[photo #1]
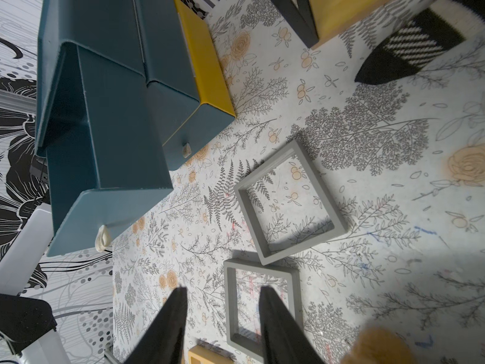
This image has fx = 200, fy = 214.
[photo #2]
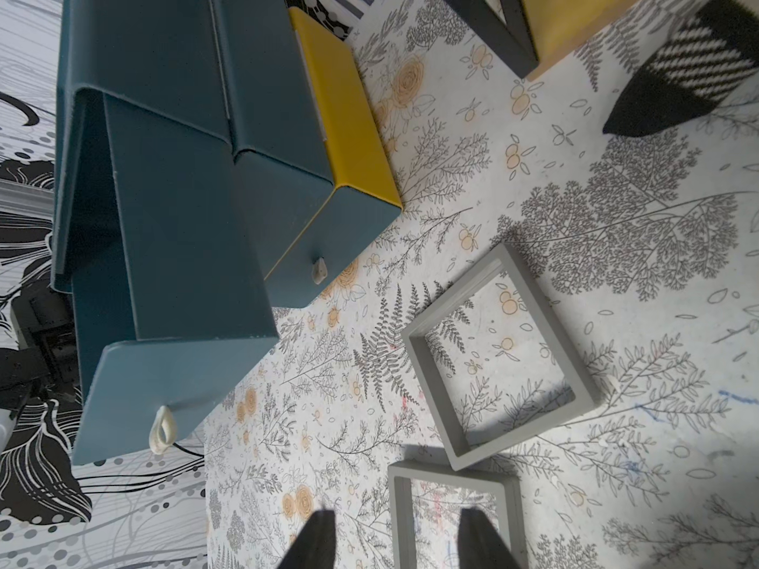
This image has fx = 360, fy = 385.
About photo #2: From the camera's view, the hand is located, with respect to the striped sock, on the left.
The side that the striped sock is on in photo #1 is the right.
